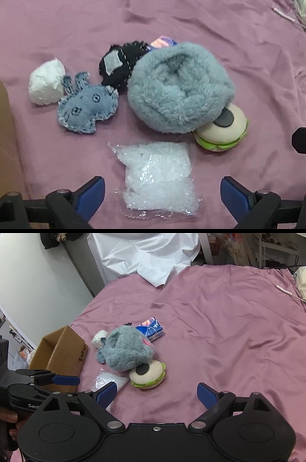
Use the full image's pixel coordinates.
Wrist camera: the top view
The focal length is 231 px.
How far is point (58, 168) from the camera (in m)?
0.20
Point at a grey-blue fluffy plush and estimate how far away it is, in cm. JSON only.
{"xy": [181, 89], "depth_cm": 19.0}
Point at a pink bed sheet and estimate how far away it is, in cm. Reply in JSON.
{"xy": [228, 26], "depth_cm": 36.4}
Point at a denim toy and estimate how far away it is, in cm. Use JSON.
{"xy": [87, 108], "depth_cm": 21.9}
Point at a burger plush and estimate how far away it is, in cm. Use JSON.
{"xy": [223, 131], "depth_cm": 21.6}
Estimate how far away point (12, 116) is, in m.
0.21
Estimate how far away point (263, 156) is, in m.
0.23
